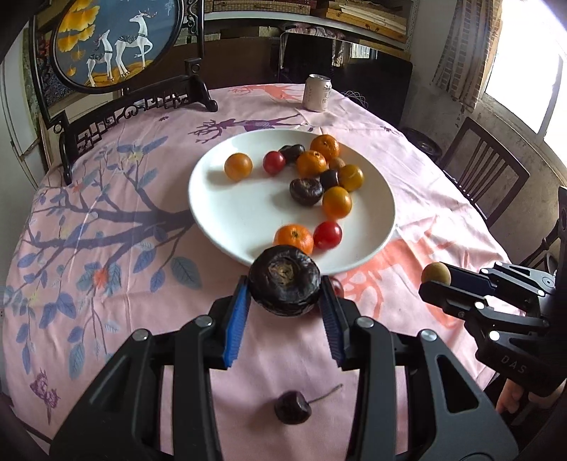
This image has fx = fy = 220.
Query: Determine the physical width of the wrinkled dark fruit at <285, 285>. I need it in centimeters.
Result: 4.0 centimeters
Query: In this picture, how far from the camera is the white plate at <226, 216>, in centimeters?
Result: 24.3 centimeters
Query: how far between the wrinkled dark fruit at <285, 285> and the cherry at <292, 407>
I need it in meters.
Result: 0.106 meters
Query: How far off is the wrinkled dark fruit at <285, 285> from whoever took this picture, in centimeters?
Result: 10.9 centimeters
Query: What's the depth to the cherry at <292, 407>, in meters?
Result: 0.120 meters
